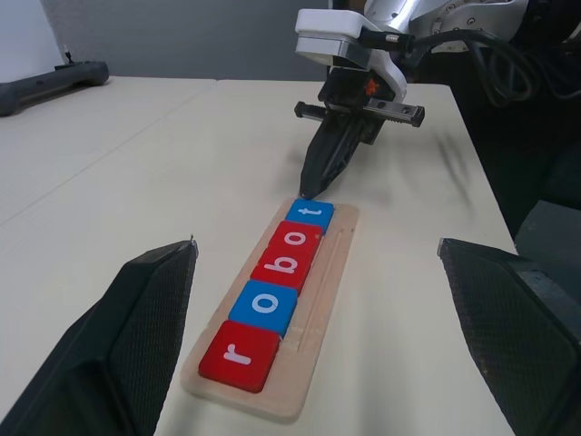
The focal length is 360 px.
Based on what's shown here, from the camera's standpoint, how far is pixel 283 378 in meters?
0.180

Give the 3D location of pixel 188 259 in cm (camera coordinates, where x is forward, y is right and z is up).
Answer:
(9.8, -2.8, -1.3)

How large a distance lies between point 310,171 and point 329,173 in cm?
1.7

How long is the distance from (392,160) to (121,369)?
0.361 metres

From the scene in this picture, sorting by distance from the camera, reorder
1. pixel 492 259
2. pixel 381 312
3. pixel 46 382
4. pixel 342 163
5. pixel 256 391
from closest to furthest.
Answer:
pixel 46 382 < pixel 492 259 < pixel 256 391 < pixel 381 312 < pixel 342 163

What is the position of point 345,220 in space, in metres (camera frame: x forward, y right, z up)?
(0.298, 0.042, -0.006)

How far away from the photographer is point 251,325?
0.199 metres

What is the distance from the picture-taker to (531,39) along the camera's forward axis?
0.333 meters

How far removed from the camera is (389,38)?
0.802ft

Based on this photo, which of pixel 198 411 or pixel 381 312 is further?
pixel 381 312

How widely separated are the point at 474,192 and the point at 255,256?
0.206 metres

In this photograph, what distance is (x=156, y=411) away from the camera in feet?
0.244

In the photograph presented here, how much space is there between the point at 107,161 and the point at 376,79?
12.30 inches

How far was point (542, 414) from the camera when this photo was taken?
0.212ft

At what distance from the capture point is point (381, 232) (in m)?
0.289

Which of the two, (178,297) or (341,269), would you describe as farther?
(341,269)

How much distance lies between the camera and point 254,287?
0.732ft

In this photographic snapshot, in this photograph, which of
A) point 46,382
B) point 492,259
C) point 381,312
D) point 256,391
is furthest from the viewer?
point 381,312

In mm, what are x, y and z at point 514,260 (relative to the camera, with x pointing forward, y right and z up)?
(78, 47, -10)

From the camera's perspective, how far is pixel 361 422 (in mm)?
165

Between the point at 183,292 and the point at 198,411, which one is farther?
the point at 198,411

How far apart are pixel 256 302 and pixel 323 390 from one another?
6.1cm
